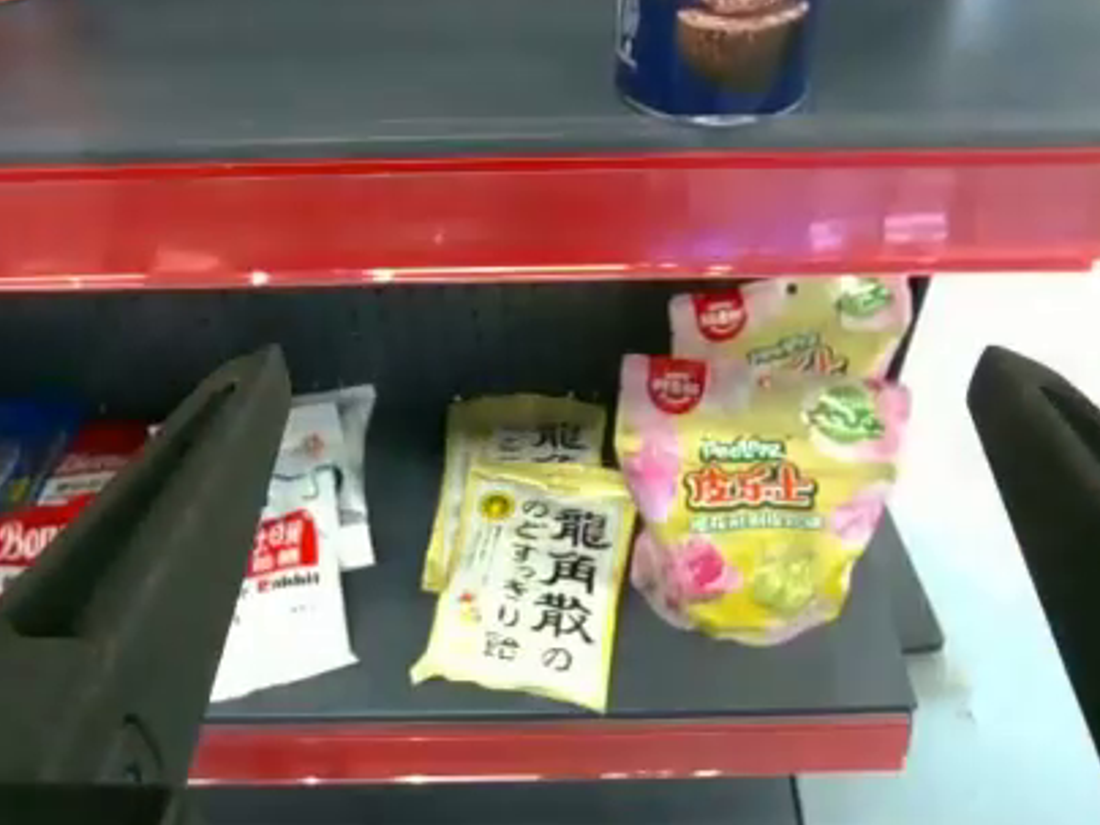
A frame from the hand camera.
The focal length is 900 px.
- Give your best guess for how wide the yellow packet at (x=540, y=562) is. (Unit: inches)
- Approx. 4.6 in.
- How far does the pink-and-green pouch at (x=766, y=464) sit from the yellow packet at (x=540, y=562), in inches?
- Approx. 7.4 in.
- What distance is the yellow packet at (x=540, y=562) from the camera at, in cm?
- Approx. 64.9 cm.
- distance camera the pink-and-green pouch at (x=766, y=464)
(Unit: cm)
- Approx. 54.7 cm.
